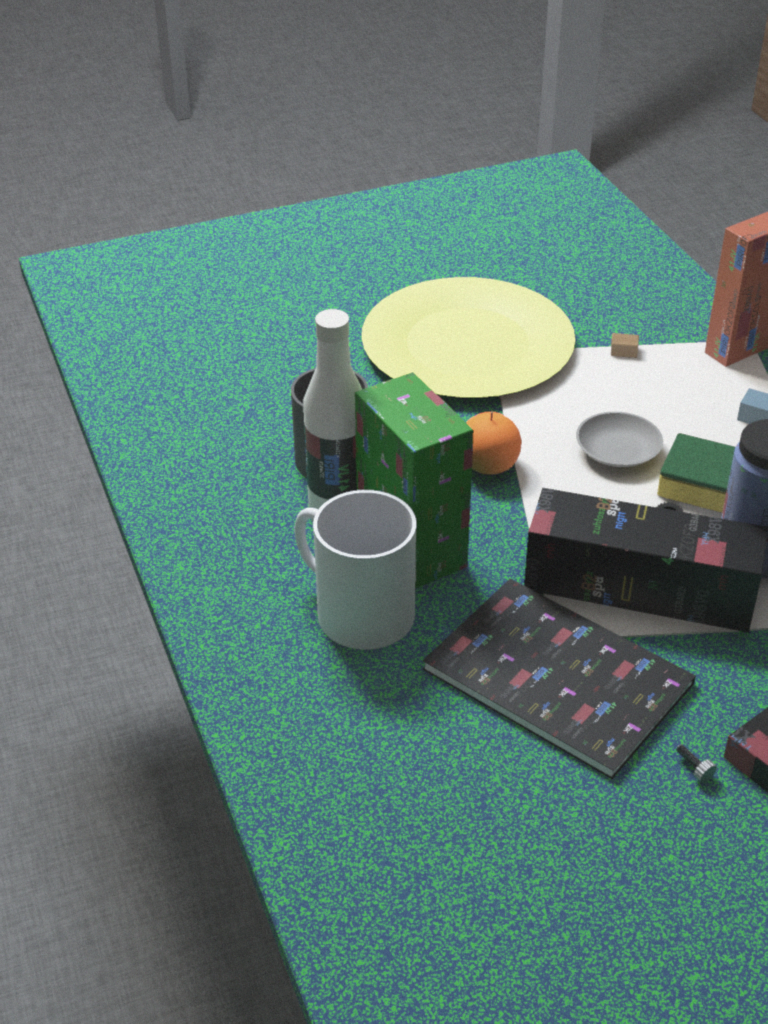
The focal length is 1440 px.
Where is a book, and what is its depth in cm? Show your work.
Location: (560, 676)
Edges: (467, 619), (655, 728)
Span in pixels = √((655 − 467)² + (728 − 619)²) = 217 px
True span ≈ 20.1 cm
Distance from the camera = focal length × true span ÷ span in pixels = 1440 × 20.1 ÷ 217 = 133.4 cm
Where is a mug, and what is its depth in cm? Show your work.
Location: (362, 584)
Edges: (355, 491), (355, 648)
Span in pixels = 648 − 491 = 157 px
True span ≈ 14.2 cm
Distance from the camera = focal length × true span ÷ span in pixels = 1440 × 14.2 ÷ 157 = 130.2 cm
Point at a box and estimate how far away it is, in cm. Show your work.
Location: (419, 467)
Edges: (413, 372), (418, 586)
Span in pixels = √((418 − 413)² + (586 − 372)²) = 214 px
True span ≈ 20.2 cm
Distance from the camera = focal length × true span ÷ span in pixels = 1440 × 20.2 ÷ 214 = 135.9 cm
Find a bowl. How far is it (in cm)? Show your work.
Location: (619, 438)
Edges: (576, 439), (662, 439)
Span in pixels = 662 − 576 = 86 px
True span ≈ 9.0 cm
Distance from the camera = focal length × true span ÷ span in pixels = 1440 × 9.0 ÷ 86 = 150.7 cm
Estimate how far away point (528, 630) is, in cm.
131.4
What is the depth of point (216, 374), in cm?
163.9
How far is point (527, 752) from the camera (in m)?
1.22
